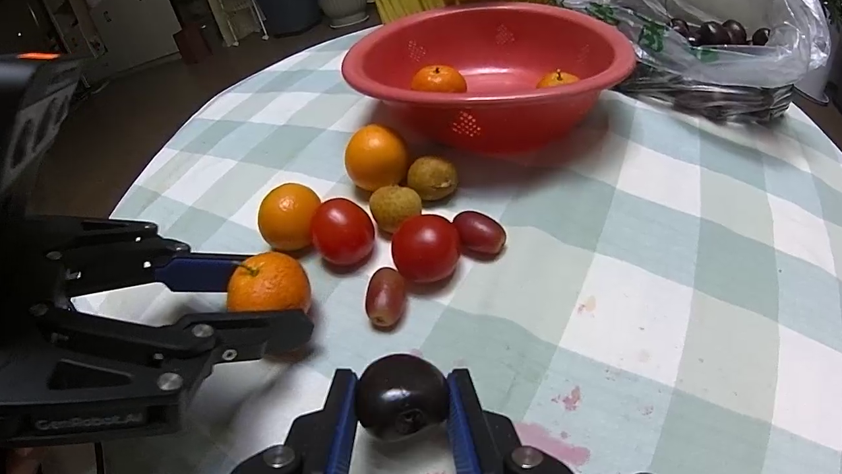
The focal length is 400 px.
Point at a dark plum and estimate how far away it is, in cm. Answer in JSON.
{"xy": [402, 397], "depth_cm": 10.9}
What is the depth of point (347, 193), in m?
0.243
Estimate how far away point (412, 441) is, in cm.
14.3
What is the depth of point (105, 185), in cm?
156.4
